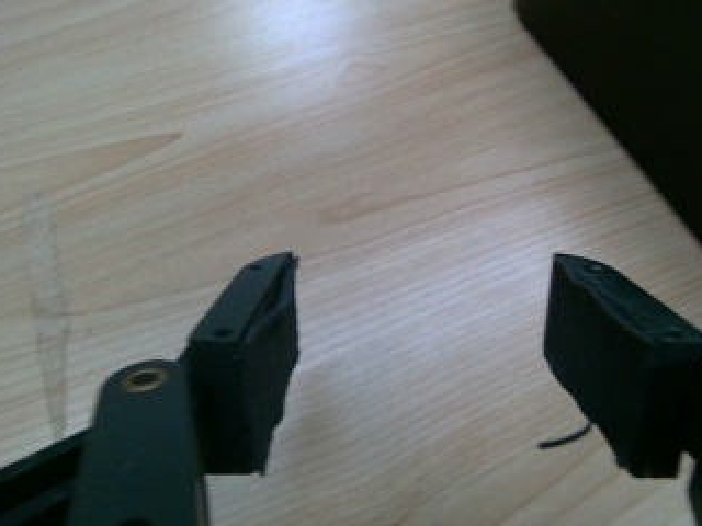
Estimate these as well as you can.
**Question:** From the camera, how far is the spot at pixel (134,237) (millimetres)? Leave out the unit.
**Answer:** 158

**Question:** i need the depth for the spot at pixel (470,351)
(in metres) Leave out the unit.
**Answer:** 0.141

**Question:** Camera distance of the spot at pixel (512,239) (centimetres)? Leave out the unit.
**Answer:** 15.8

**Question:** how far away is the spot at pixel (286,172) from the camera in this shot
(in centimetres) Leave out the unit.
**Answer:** 16.9

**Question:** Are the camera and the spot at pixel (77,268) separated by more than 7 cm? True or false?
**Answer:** true

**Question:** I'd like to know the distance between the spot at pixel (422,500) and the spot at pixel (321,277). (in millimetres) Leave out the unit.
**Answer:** 71

